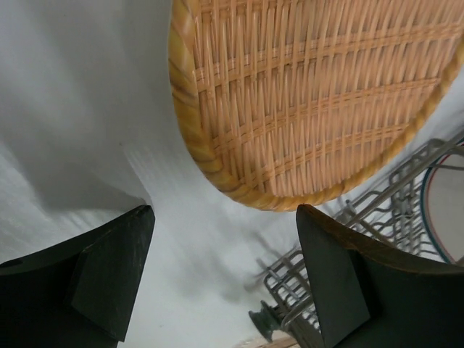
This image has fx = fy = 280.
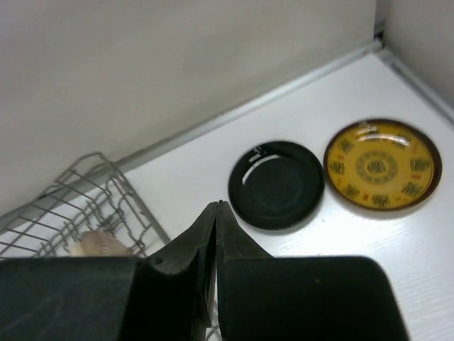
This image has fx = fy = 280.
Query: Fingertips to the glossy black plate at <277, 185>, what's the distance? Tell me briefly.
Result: roughly 28.5 cm
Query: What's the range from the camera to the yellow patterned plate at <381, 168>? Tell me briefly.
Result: About 38.6 cm.
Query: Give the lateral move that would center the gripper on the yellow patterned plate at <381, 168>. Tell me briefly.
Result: Maybe 21.9 cm to the right.
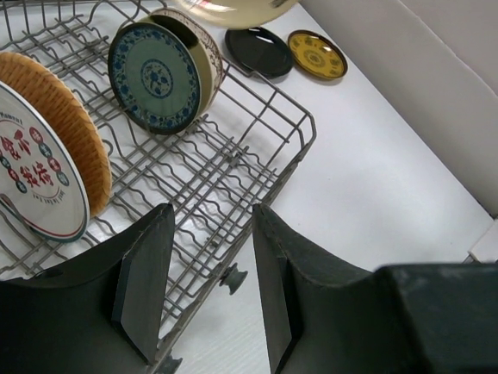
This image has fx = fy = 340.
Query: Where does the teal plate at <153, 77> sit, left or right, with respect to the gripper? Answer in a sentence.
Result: I'm going with left.
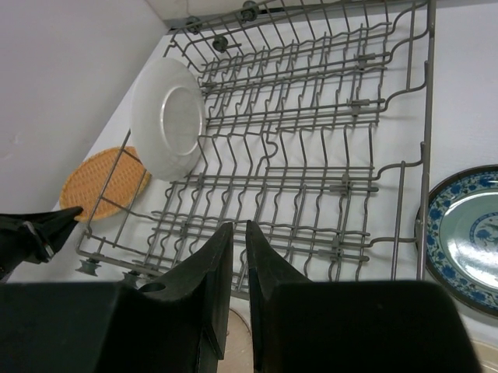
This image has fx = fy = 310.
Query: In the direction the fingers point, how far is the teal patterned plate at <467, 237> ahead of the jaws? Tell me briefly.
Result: About 7.3 cm, forward only.
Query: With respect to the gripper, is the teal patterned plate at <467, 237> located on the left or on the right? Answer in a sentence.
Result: That's right.
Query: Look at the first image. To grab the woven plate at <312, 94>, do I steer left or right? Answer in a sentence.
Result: That's right.
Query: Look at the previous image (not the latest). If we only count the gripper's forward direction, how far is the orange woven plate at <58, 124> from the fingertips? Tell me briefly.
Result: Looks like 12.8 cm.
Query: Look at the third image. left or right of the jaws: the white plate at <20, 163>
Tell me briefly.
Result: Left for the white plate at <20, 163>.
